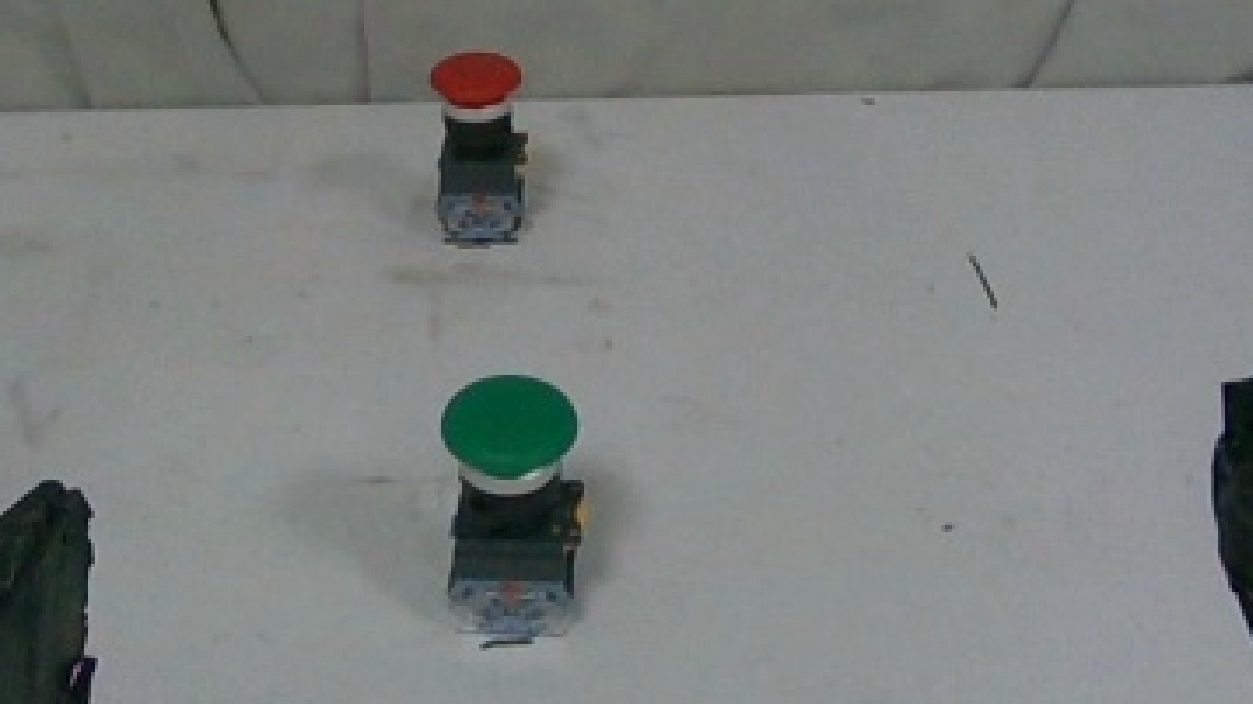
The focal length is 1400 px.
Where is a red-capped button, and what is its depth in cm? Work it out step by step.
Position in the image: (467, 78)
Edge pixels: (432, 80), (519, 80)
Apparent size = 519 - 432 = 87 px
Physical size ~ 3.6 cm
Depth = focal length * physical size / apparent size = 1400 * 3.6 / 87 = 57.9 cm
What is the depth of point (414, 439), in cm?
49.2
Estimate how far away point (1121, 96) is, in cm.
69.2
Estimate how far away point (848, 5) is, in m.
0.665
